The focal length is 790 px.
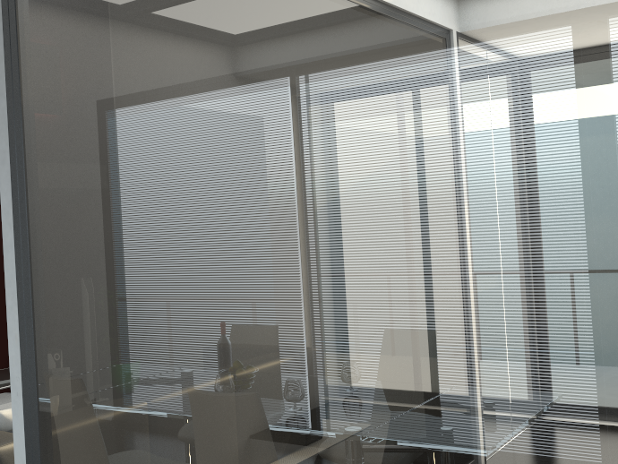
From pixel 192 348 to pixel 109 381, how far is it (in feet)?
0.97

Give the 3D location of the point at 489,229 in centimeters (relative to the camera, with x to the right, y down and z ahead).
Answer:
(32, 0, 144)

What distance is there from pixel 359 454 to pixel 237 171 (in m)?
0.65

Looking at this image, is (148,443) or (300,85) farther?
(148,443)

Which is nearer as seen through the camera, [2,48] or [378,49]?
[378,49]

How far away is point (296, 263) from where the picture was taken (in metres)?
1.67

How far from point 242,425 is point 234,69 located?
2.58 feet

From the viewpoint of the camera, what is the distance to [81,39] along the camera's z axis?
1.99 m

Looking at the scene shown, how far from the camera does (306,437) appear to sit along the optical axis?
1675 millimetres

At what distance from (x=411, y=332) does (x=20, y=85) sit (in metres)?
1.29

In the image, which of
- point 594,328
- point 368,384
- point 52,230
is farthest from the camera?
point 52,230

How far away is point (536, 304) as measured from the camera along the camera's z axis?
140 cm

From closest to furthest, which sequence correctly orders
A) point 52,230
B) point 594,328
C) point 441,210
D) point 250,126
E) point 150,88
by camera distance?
1. point 594,328
2. point 441,210
3. point 250,126
4. point 150,88
5. point 52,230

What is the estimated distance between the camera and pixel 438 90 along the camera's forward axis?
4.86 feet

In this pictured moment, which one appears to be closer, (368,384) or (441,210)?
(441,210)

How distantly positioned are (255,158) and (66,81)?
65 centimetres

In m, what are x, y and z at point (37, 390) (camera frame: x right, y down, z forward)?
(-0.74, 0.43, 2.14)

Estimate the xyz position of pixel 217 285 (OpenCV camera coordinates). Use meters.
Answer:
(-0.21, 0.12, 1.79)

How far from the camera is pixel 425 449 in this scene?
60.2 inches

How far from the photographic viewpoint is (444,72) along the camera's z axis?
1.47 metres

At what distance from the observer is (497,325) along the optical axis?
1.44 metres

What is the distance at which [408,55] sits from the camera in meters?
1.51

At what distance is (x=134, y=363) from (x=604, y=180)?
3.83 feet
